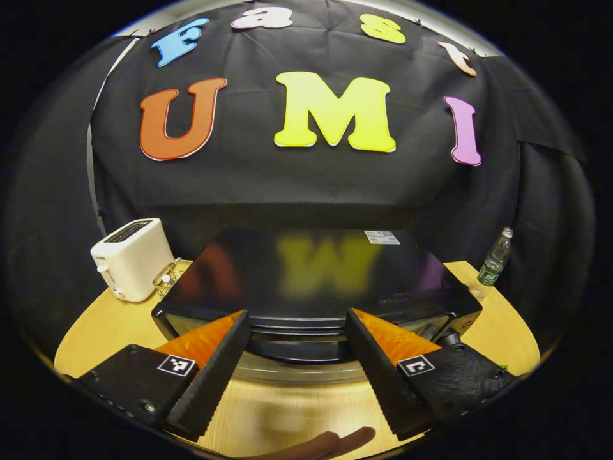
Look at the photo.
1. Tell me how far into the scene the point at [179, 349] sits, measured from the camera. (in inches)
About 2.9 in
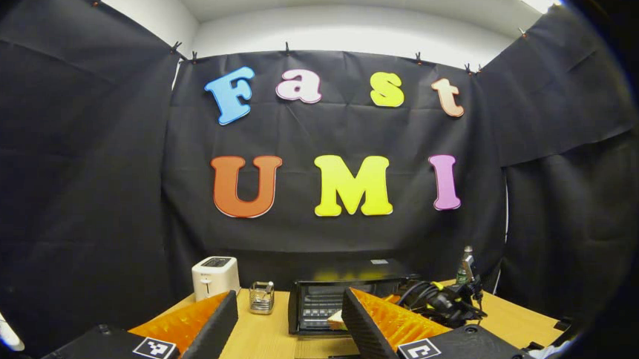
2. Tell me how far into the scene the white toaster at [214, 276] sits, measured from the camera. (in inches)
About 23.2 in
